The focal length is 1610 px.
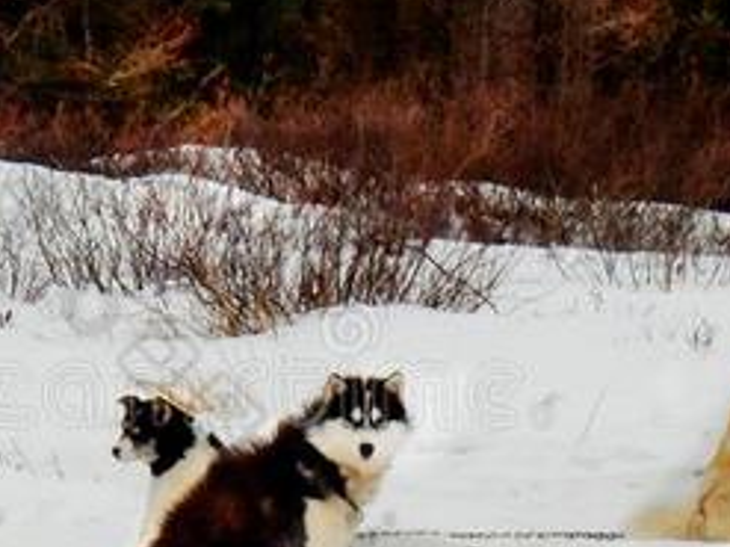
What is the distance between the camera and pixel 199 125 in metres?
22.1

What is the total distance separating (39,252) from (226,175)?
3.42 meters

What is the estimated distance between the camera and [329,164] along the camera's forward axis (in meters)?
15.7

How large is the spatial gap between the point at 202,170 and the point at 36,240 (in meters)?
3.54

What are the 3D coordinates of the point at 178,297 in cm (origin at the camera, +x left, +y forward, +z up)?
(150, 1294, -19)

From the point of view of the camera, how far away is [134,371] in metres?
10.8

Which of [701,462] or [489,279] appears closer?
[701,462]

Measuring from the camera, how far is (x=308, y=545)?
220 inches

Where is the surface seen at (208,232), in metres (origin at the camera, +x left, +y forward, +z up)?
(1.25, 12.82, 0.33)

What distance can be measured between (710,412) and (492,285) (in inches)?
122

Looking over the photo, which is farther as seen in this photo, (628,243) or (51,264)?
(628,243)

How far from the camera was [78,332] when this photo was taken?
12018mm

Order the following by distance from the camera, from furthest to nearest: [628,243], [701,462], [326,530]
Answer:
[628,243], [701,462], [326,530]

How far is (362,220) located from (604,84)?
16.1m

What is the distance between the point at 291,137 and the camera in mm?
19304

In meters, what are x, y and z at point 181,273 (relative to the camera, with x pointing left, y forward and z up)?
(1.46, 12.80, 0.00)

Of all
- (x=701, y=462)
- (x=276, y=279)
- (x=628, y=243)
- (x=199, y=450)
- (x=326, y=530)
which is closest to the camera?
(x=326, y=530)

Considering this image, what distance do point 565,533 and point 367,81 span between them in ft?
68.1

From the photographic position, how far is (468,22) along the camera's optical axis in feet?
148

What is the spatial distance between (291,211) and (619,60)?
1725cm

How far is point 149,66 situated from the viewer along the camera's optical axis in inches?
974

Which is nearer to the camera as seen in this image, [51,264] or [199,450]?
[199,450]

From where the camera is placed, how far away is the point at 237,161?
17619 mm
